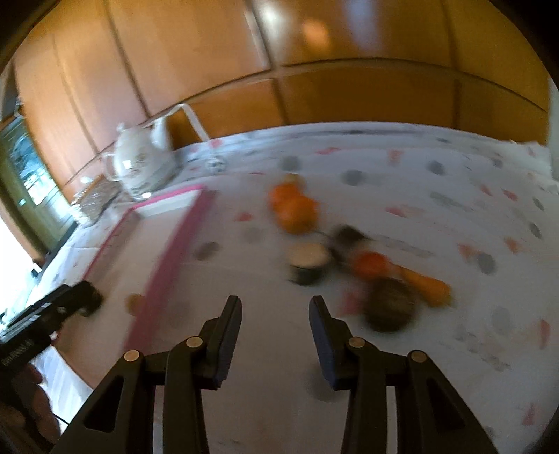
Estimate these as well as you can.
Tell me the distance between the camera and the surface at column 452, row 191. About 0.21 m
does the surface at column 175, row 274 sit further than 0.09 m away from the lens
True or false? True
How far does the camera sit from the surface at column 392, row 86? About 0.29 m
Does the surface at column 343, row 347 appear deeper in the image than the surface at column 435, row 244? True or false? False
